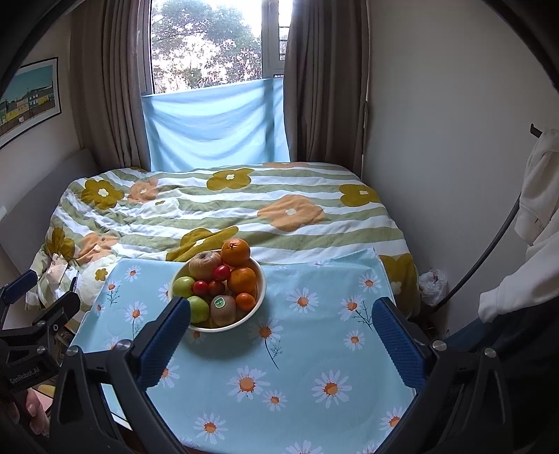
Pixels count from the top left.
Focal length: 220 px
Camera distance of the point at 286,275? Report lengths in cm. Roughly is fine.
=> Roughly 46 cm
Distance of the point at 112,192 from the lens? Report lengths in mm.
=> Roughly 1047 mm
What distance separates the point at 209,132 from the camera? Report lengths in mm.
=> Roughly 1415 mm
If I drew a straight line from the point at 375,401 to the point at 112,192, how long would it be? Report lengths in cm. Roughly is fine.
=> Roughly 157 cm
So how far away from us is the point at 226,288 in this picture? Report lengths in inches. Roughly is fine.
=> Roughly 16 in
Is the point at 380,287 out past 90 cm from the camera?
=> No
